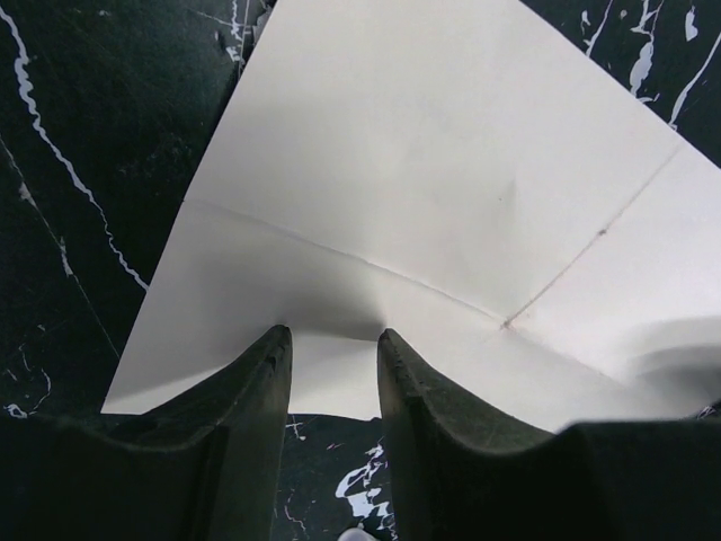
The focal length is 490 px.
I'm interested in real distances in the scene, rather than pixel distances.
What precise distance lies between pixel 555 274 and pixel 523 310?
2.0cm

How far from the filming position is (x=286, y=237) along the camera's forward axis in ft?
0.430

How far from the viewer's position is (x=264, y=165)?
11.5cm

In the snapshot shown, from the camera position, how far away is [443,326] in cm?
18.7

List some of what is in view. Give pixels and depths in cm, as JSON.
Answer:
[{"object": "letter", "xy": [455, 168], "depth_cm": 14.6}]

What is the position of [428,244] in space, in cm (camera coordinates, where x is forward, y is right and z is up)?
(15.9, 2.2, 0.9)

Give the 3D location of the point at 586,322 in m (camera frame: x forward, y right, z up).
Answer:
(0.242, 0.110, -0.026)

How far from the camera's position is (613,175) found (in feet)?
0.603

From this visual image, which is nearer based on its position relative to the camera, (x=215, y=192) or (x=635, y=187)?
(x=215, y=192)

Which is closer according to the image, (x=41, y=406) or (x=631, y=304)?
(x=41, y=406)

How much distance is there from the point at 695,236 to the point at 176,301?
25.4cm

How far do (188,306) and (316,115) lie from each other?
0.059m

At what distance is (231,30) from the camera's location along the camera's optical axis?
95 mm

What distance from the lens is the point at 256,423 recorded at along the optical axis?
94mm

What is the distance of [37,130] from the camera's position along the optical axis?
0.088 meters

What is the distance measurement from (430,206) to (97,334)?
99 mm

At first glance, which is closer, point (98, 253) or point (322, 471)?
point (98, 253)

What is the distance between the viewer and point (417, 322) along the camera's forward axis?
178mm
